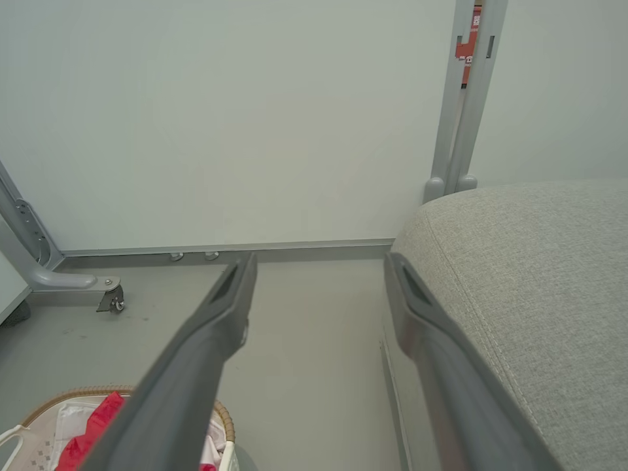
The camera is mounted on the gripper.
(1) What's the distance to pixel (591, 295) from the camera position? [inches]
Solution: 10 in
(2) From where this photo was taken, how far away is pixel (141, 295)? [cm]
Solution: 78 cm
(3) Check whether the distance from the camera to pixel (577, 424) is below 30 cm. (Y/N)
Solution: Y
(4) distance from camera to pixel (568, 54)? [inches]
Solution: 22 in
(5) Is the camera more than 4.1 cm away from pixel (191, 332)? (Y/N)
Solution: Y
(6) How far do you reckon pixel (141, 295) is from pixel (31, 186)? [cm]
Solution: 35 cm
